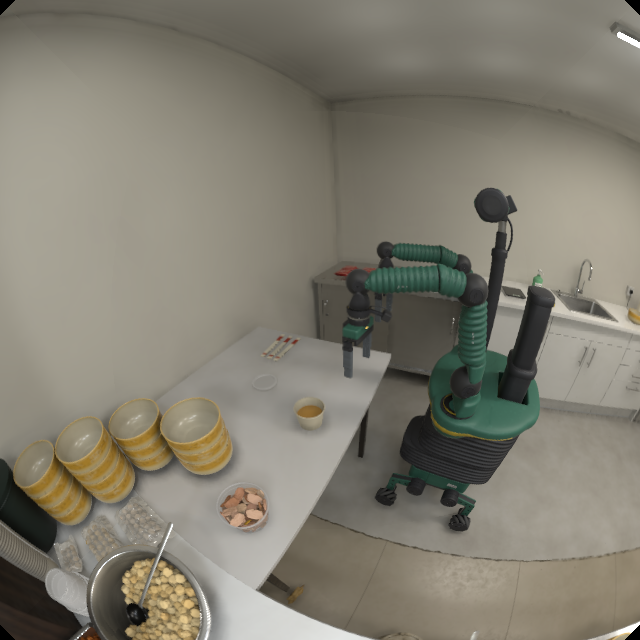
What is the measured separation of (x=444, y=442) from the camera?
94.7 cm

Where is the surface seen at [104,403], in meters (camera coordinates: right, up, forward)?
(-0.853, -0.330, 0.775)

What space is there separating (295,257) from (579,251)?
8.093 ft

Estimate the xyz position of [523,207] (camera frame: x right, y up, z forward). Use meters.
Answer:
(1.677, 0.927, 1.606)

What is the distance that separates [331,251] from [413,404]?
5.088 ft

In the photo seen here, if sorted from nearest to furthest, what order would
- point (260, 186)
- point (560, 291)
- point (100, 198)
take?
1. point (100, 198)
2. point (260, 186)
3. point (560, 291)

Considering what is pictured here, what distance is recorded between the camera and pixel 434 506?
3.850ft

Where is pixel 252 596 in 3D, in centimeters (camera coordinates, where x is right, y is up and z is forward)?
(-15.3, -62.5, 35.3)

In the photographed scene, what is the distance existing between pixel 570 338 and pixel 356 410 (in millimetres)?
1759

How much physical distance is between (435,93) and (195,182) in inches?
79.41

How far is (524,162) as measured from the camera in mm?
1437

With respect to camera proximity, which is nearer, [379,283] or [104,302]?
[379,283]

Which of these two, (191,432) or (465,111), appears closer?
(191,432)

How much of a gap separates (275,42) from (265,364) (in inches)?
69.04

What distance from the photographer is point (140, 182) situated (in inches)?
30.57

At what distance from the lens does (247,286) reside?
4.917ft

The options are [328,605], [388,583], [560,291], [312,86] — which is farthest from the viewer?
[560,291]

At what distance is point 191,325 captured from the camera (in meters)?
1.17

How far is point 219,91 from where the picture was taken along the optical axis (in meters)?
0.94

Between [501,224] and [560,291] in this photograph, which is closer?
[501,224]

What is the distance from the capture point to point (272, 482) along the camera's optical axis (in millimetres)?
668

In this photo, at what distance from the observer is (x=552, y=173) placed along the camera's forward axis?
134.2 centimetres

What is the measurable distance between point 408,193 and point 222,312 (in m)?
1.79
